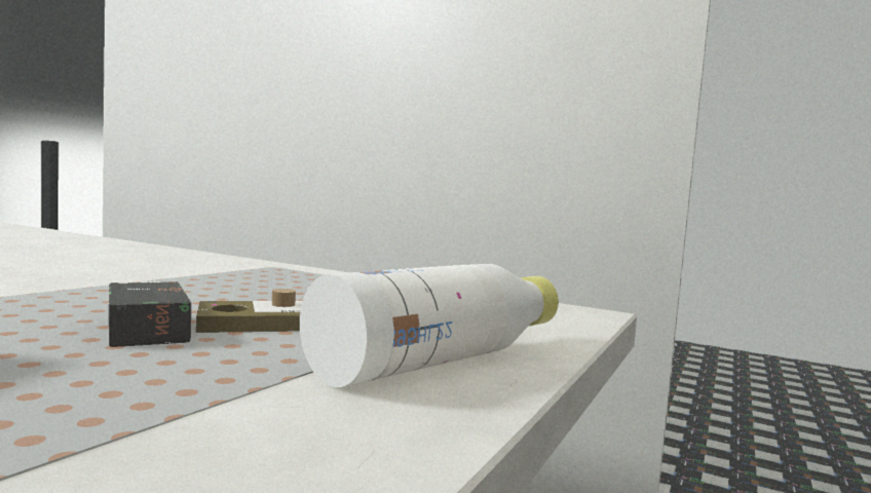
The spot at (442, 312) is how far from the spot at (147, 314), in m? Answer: around 0.154 m
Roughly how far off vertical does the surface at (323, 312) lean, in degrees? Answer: around 0 deg
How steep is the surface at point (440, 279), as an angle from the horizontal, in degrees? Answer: around 30 deg
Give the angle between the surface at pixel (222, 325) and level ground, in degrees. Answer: around 90 deg
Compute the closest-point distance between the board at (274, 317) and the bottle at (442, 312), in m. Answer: around 0.063 m
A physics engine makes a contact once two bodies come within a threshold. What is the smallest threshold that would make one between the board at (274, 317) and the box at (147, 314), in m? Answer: around 0.005 m
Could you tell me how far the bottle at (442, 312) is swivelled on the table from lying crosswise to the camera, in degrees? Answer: around 45 deg
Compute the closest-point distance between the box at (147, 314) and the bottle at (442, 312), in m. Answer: around 0.075 m
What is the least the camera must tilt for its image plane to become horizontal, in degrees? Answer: around 85 deg
